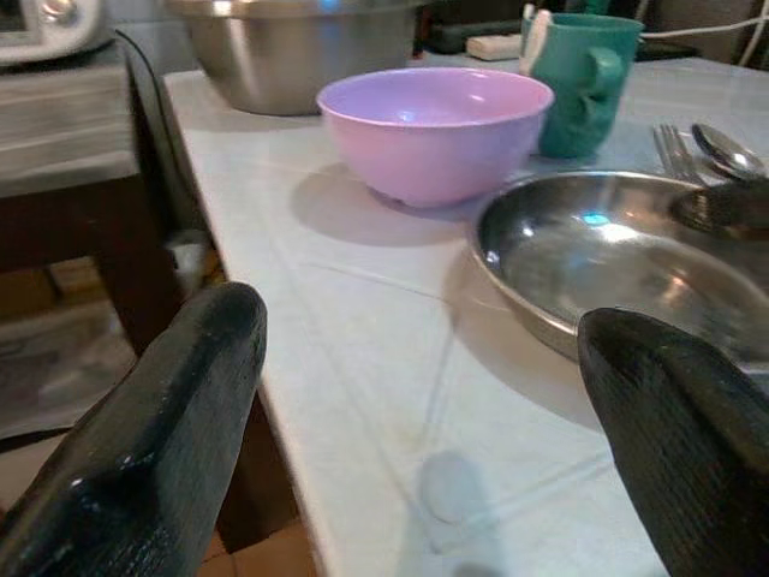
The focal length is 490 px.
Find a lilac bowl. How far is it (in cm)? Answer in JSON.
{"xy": [434, 137], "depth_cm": 24.8}
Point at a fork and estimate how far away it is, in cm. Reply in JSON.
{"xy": [679, 162], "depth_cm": 35.9}
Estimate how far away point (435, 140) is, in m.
0.250
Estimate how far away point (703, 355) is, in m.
0.072
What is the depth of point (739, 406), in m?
0.062
